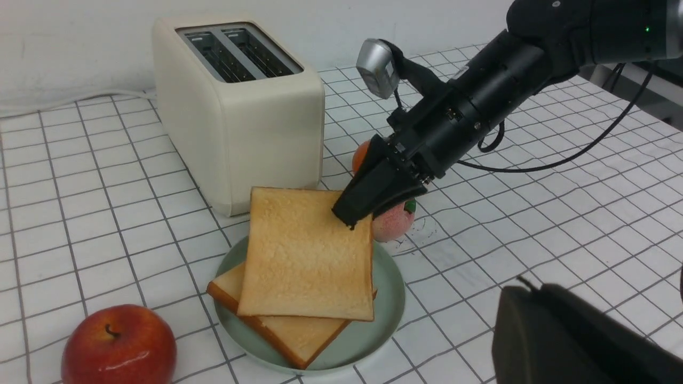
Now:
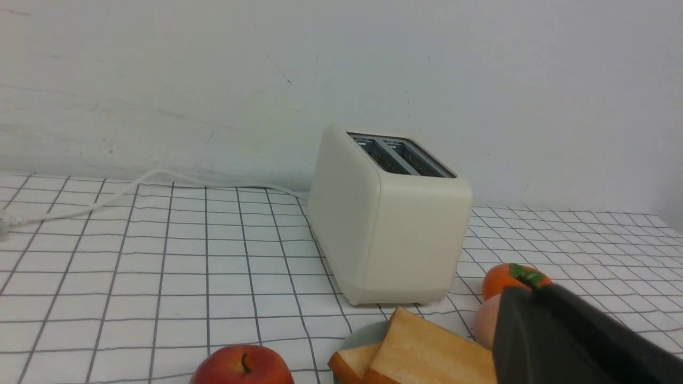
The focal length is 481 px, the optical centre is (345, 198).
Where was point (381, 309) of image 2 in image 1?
hidden
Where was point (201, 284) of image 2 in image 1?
[60, 233]
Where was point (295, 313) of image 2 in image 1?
[169, 240]
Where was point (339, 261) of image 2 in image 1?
[202, 177]
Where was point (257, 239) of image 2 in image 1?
[112, 164]
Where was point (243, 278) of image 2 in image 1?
[105, 214]
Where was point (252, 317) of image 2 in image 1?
[123, 256]
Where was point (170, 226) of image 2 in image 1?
[8, 171]
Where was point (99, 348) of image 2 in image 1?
out of view
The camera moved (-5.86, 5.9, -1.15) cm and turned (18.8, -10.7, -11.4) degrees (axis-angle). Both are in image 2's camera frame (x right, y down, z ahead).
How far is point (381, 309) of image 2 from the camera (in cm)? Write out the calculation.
In image 1: hidden, so can't triangulate
Depth by eye ≈ 53.6 cm
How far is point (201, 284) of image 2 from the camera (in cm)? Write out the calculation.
In image 1: (60, 233)
Lens distortion: small
With the camera's turn undone = (60, 233) rotated by (-18.8, 10.7, 11.4) degrees = (141, 341)
Parallax in x = 141 - 201 = -60 px
Pixels from centre = 141 - 345 = -204 px
Depth = (focal length × move right - pixels from centre × move ahead) / parallax = (481 × (-5.86) - (-204) × (-1.15)) / (-60) = (-2818.66 - 234.6) / (-60) = -3053.26 / (-60) = 50.9 cm
